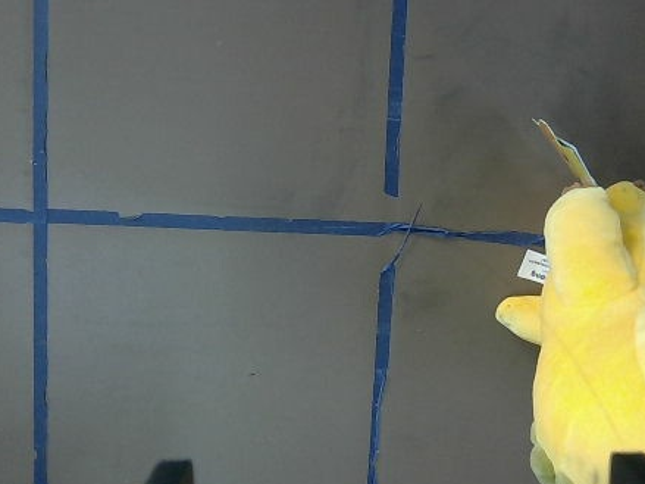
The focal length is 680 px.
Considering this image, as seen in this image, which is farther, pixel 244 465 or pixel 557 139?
pixel 244 465

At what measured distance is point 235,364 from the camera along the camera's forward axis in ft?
1.613

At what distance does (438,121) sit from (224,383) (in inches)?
9.43

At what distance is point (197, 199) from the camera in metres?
0.478

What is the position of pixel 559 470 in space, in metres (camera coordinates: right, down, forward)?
(0.114, 0.110, 0.328)

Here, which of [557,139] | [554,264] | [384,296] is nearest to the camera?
[554,264]

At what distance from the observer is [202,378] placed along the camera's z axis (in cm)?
49.4

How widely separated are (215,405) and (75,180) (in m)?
0.187

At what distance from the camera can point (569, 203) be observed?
363 mm

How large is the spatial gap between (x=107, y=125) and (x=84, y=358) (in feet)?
0.542

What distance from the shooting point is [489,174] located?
0.472 meters

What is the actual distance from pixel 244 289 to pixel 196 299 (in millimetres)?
35

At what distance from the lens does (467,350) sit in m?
0.487

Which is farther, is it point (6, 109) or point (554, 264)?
point (6, 109)

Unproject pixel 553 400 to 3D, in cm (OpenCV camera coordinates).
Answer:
(11.3, 7.8, 33.1)

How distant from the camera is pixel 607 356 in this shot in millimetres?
315

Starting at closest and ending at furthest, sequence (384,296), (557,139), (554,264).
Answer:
(554,264) → (557,139) → (384,296)

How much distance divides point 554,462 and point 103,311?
31.7 cm

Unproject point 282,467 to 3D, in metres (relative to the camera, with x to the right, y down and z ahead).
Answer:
(-0.029, 0.163, 0.500)

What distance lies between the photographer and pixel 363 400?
0.493 metres

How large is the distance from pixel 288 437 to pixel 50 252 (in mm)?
214

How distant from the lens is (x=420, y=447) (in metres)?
0.497
